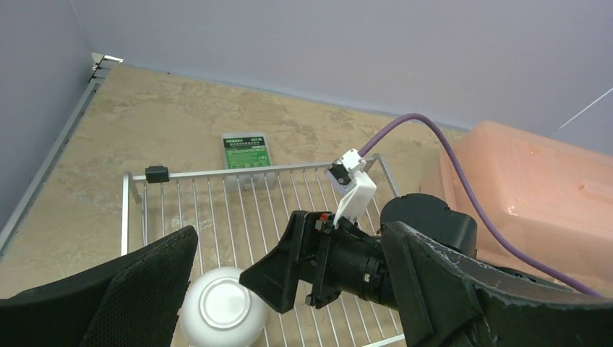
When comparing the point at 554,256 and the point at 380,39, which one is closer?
the point at 554,256

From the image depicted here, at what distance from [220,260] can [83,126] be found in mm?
353

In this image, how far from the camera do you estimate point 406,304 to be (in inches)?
4.63

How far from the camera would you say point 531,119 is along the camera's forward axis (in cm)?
83.9

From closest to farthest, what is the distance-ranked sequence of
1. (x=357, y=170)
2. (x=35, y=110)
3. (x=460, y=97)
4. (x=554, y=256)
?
(x=357, y=170)
(x=554, y=256)
(x=35, y=110)
(x=460, y=97)

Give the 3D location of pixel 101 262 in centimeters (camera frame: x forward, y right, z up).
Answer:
(44.3, -30.2, -12.4)

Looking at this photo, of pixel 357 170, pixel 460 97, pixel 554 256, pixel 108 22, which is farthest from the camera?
pixel 460 97

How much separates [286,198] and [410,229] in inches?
18.02

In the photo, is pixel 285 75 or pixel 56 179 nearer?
pixel 56 179

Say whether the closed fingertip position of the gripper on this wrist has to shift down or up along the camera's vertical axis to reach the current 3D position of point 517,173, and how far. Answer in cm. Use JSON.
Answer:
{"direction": "up", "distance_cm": 2.9}

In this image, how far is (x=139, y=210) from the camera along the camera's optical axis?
49.8 centimetres

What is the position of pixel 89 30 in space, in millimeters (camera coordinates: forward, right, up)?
(619, -447, 294)

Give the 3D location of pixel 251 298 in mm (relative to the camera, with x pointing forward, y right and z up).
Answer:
(382, -73, -150)

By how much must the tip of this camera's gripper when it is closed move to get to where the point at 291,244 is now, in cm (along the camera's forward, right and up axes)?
(14.7, -1.1, -4.0)

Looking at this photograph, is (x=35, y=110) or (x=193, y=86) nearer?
(x=35, y=110)

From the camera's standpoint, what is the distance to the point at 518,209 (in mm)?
422

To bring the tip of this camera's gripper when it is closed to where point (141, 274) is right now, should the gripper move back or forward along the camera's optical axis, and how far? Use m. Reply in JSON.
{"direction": "back", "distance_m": 0.053}

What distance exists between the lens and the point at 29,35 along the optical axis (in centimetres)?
48.3

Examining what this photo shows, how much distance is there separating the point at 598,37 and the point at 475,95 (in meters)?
0.25

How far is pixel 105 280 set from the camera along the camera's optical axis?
3.17 inches

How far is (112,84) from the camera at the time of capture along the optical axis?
62.2 centimetres

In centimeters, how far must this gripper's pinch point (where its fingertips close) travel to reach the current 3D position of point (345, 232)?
17.2

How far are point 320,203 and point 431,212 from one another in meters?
0.36

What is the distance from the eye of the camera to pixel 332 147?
0.68 m

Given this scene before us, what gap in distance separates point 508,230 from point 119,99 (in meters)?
0.72

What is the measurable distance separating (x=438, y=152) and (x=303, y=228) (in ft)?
1.88

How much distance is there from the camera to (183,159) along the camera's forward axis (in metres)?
0.57
